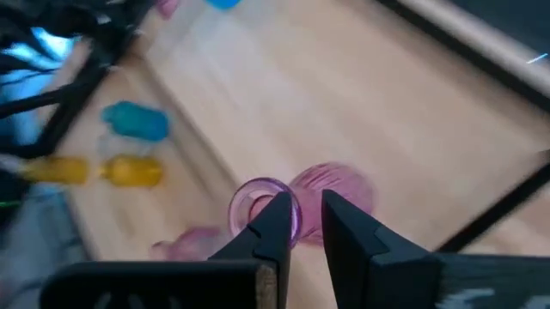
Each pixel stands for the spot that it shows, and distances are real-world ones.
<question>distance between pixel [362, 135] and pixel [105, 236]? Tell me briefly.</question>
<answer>roughly 614 mm</answer>
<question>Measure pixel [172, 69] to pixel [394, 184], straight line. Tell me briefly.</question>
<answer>Best guess: 295 mm.</answer>
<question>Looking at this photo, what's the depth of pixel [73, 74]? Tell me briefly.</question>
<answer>Pixel [73, 74] sits about 716 mm away.</answer>
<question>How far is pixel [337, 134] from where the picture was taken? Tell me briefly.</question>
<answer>It's roughly 253 mm from the lens.</answer>
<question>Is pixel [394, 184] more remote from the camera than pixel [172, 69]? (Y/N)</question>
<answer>N.</answer>
